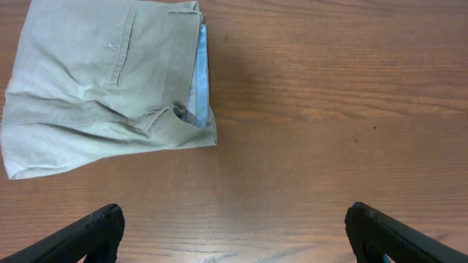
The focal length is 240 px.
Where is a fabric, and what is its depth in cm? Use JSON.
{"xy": [96, 95], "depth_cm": 34.3}
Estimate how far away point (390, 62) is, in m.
0.403
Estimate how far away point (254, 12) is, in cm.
41.7
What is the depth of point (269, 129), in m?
0.365
